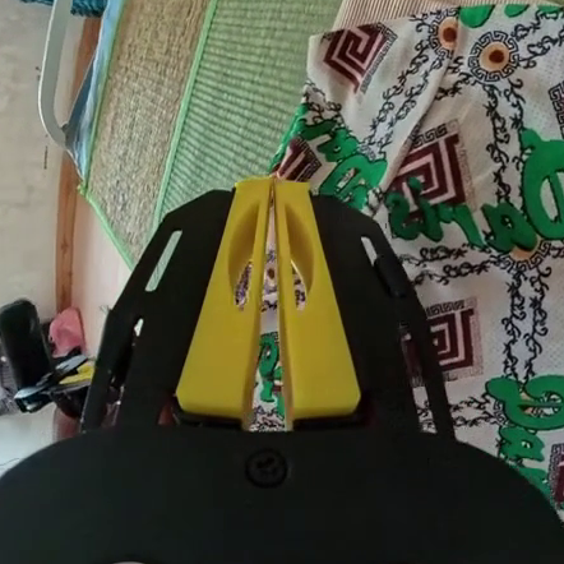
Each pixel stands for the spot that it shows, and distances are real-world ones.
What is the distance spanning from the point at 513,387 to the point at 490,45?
0.665 ft

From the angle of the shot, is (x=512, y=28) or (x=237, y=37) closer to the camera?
(x=512, y=28)

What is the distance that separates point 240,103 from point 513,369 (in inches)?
12.67

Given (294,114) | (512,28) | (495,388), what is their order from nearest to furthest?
1. (512,28)
2. (495,388)
3. (294,114)

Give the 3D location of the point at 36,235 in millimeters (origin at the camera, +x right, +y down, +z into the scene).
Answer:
(-2459, -348, 3119)

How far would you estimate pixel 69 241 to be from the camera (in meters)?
3.43

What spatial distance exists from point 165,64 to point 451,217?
430 mm

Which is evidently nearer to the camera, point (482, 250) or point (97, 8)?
point (482, 250)

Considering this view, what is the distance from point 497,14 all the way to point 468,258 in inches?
5.59

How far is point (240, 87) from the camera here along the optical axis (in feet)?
1.05

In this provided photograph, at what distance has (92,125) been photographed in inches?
25.11

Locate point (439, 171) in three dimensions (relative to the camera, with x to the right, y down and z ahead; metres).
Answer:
(0.093, -0.061, 0.193)

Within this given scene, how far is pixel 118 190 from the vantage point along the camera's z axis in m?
0.56

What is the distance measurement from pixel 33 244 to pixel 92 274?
716 millimetres

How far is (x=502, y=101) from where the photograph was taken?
0.523 ft

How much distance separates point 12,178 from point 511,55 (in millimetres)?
3606

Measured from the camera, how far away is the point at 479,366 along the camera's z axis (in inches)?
8.25

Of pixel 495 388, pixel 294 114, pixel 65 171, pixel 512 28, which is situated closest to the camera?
pixel 512 28

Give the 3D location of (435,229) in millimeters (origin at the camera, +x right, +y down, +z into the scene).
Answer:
(92, -28, 204)

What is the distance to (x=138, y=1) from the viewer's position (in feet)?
1.50

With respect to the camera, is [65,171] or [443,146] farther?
[65,171]

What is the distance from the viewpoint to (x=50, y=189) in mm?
2929

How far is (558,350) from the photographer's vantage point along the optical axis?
174mm
